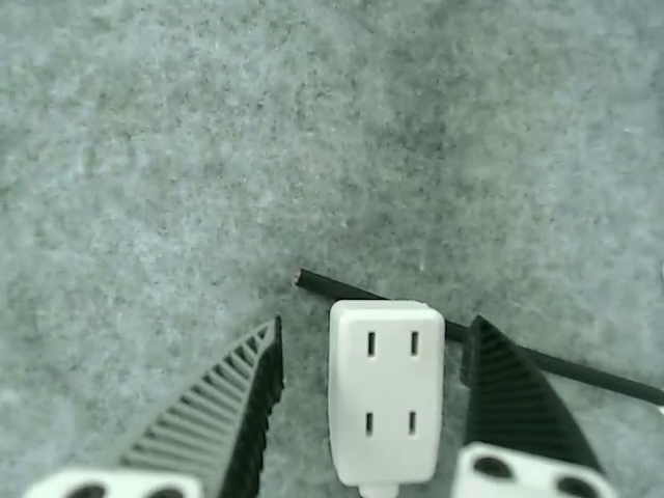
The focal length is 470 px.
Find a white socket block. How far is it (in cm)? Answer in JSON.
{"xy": [386, 388], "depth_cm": 12.6}
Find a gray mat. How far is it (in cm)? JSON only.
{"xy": [157, 123], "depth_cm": 14.0}
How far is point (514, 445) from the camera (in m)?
0.079
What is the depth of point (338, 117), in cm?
14.9
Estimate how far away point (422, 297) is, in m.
0.151
